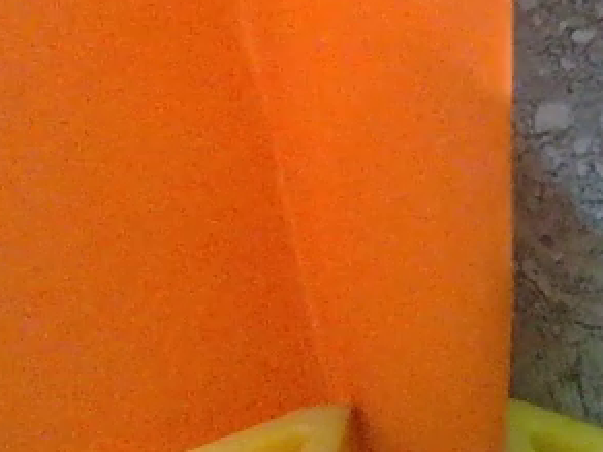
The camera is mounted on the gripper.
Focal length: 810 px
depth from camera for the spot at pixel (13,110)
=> Along the camera's viewing axis, the spot at pixel (13,110) is 10.4 centimetres out.
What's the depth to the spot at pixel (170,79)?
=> The depth of the spot at pixel (170,79) is 10.2 centimetres.
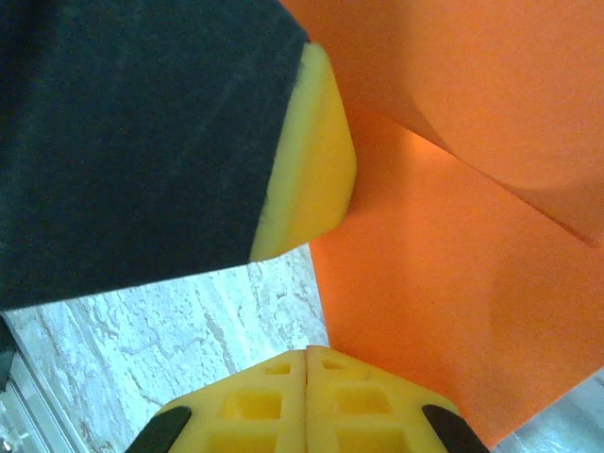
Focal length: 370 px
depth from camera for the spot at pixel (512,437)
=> Along the camera's viewing axis, the spot at pixel (512,437) is 7.9 centimetres out.
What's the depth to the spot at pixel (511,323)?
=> The depth of the spot at pixel (511,323) is 7.5 centimetres.
